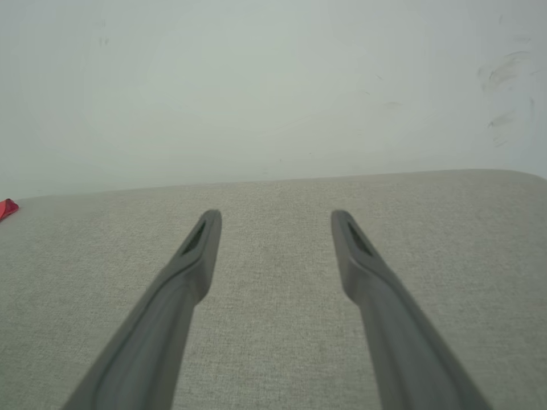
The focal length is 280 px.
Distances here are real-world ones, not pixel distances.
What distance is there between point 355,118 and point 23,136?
0.800 m

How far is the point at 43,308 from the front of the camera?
281mm

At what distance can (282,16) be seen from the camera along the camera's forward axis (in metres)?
0.480

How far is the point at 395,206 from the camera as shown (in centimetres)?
35.6

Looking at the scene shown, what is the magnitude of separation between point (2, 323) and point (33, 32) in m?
0.584

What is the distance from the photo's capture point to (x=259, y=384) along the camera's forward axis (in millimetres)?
200

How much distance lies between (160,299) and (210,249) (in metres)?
0.024

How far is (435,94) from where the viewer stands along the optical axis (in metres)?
0.516

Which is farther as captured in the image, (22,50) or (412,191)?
(22,50)

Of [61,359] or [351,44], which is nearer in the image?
[61,359]

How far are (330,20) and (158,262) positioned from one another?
0.478 metres

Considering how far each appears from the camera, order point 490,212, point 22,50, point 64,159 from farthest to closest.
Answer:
point 64,159 → point 22,50 → point 490,212

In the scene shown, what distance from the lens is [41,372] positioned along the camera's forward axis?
227mm

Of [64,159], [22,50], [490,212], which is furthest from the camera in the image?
[64,159]

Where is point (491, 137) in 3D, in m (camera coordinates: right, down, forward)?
(0.435, -0.135, 0.543)

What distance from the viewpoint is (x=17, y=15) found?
524 millimetres

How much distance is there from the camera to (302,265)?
285 millimetres

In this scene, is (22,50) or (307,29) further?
(22,50)

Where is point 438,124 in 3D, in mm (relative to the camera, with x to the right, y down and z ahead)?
(326, -159, 544)

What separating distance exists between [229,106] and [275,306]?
0.446 metres

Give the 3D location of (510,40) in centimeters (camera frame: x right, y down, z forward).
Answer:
(40.8, -28.4, 45.5)

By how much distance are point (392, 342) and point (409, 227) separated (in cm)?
28.5

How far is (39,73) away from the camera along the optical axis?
58.2cm
